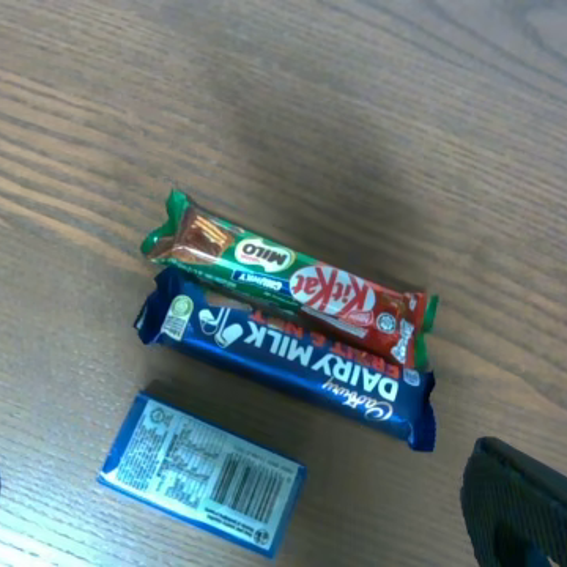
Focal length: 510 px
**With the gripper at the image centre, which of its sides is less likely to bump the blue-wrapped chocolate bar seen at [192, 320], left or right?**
right

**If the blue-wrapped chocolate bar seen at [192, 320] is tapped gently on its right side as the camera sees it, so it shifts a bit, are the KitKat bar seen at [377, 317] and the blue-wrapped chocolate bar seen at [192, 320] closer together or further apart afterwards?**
further apart

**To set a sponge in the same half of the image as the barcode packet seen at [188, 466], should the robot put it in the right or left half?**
left

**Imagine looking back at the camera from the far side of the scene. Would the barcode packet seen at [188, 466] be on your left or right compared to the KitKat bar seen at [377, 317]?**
right

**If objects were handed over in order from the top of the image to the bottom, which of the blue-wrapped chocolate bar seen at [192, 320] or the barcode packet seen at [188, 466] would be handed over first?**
the blue-wrapped chocolate bar

